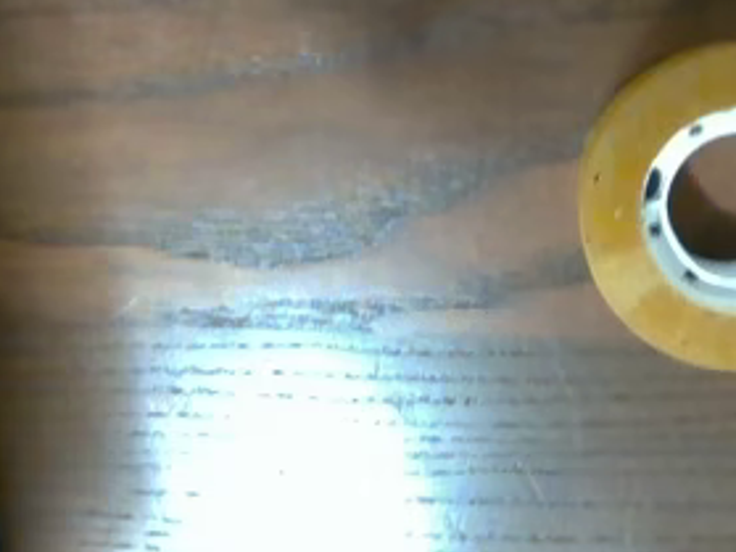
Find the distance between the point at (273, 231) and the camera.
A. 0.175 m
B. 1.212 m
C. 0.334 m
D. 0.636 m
A
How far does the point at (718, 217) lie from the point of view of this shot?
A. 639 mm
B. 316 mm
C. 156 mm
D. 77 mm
C
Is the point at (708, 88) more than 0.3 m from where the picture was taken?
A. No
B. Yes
A
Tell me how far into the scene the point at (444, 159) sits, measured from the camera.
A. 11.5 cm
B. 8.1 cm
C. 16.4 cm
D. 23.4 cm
C
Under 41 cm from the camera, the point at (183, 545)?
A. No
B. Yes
B
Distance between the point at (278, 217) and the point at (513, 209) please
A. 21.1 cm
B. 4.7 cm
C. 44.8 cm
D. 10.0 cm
B
